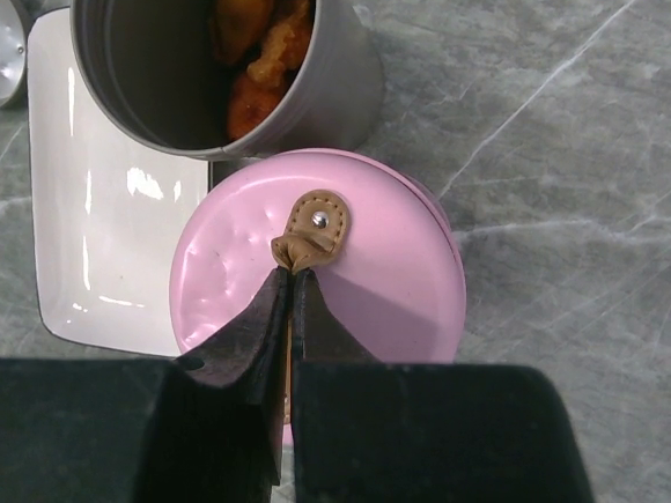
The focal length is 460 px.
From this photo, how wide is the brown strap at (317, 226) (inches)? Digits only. 0.8
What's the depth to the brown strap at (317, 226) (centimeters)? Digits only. 14.6
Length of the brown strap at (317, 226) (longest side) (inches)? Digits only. 1.1
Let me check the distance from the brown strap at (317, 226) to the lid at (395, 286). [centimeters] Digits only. 3.2
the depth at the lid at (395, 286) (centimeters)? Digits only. 14.7
